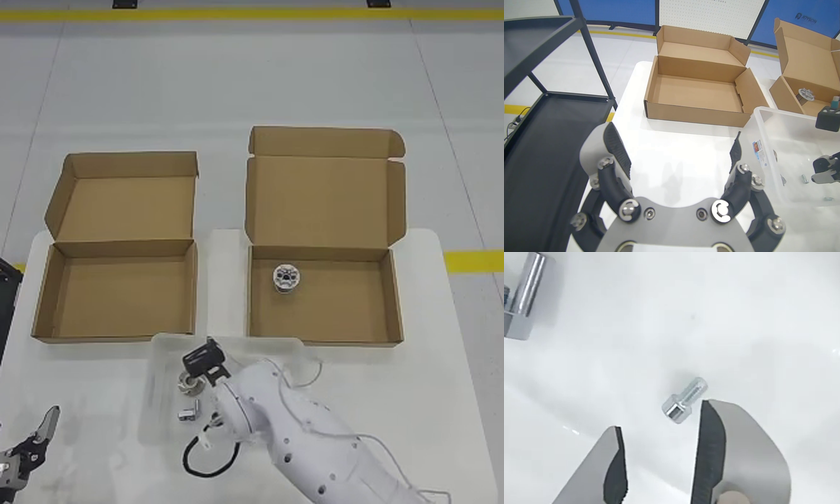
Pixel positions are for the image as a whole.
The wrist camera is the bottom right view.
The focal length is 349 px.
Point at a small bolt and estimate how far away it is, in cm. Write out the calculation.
Location: (684, 398)
Opposite edges: (668, 417), (705, 380)
Size in pixels = √((705 - 668)² + (417 - 380)²) = 52 px
Physical size ≈ 2.5 cm
Distance = focal length × physical size / size in pixels = 349 × 2.5 / 52 = 16.8 cm
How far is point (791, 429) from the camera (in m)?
0.170
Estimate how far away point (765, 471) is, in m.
0.096
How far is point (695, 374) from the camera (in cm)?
16.0
